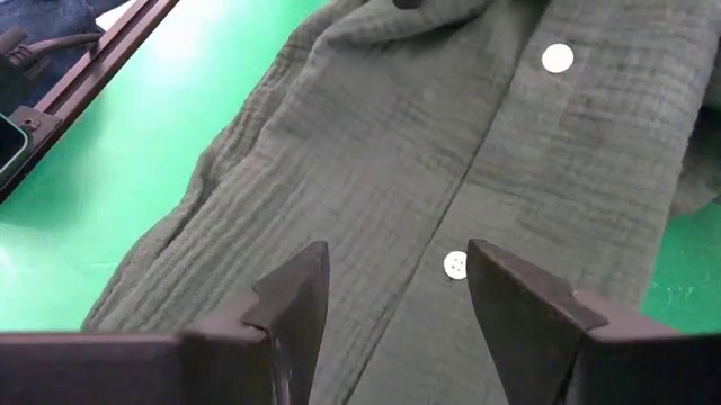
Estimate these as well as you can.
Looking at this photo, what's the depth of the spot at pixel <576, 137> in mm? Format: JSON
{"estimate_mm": 133}
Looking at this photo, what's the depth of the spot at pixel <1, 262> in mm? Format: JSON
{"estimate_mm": 167}
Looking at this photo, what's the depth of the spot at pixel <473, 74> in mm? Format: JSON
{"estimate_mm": 153}
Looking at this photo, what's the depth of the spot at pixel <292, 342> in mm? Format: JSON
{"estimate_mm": 69}
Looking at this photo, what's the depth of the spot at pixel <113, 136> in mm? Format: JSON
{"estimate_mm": 201}
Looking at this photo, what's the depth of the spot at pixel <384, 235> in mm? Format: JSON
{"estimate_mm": 141}
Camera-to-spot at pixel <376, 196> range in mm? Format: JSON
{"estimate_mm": 146}
